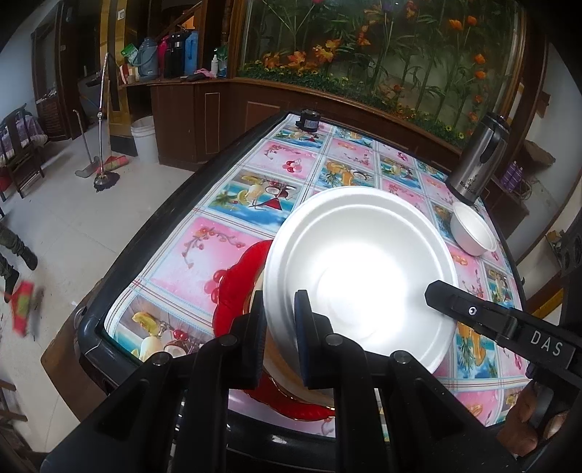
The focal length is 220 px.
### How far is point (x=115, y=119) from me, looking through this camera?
145.3 cm

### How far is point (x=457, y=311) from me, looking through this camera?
9.8 cm

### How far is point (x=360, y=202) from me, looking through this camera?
14.0 cm

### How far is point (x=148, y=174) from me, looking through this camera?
153.8 cm

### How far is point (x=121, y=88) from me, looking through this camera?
121.6 cm

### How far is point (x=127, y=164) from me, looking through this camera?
161.3 cm

